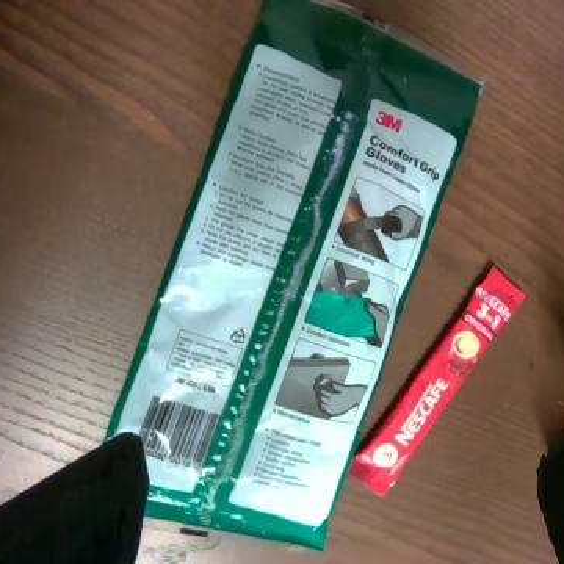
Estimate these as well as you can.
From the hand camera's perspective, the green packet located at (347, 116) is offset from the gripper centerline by 31 mm up.
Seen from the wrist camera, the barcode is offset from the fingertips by 86 mm left.
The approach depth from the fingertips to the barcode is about 135 mm.
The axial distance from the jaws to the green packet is 224 mm.
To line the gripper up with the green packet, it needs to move 4 mm right.
